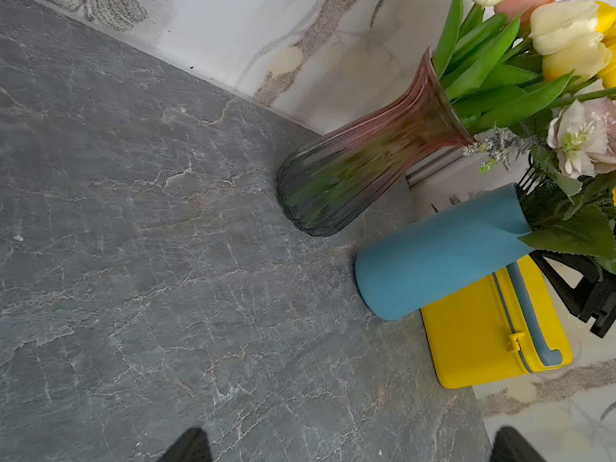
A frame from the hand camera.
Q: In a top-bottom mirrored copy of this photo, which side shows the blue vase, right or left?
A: Right
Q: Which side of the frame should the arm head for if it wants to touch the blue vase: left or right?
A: Right
